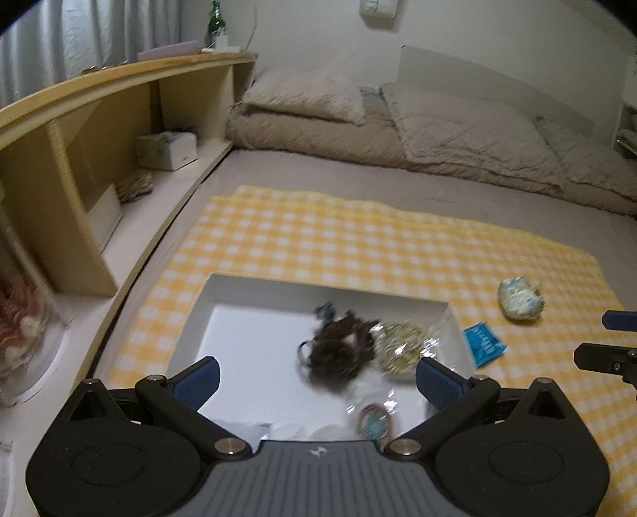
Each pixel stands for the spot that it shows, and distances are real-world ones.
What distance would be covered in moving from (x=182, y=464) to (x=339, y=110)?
0.938 meters

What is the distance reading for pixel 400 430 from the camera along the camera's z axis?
0.278 metres

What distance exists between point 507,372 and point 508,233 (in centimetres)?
41.5

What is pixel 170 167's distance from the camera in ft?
2.044

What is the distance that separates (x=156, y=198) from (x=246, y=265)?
28.8 cm

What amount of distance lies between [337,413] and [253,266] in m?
0.255

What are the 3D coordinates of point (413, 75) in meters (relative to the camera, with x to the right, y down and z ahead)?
(0.389, -0.871, 0.928)

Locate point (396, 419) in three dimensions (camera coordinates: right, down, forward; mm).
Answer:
(83, 138, 286)

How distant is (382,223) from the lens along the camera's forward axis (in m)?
0.580

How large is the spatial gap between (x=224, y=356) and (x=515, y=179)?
105.1cm

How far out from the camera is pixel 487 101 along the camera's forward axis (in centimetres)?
88.9

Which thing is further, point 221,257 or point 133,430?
point 221,257

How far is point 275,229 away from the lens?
1.711 feet

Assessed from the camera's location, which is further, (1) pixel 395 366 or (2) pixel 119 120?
(2) pixel 119 120

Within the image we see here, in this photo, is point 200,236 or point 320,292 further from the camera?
point 200,236

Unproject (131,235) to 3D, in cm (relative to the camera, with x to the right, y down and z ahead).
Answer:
(-32.2, -9.4, 43.5)

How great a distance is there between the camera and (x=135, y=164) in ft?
2.177

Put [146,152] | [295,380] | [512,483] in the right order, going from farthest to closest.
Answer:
[146,152] > [295,380] > [512,483]

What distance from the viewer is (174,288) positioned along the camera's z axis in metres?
0.385

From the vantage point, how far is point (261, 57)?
897 mm

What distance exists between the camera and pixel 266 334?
353 millimetres

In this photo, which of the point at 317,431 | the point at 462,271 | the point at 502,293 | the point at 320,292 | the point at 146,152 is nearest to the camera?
the point at 317,431

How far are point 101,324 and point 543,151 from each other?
1.366 metres
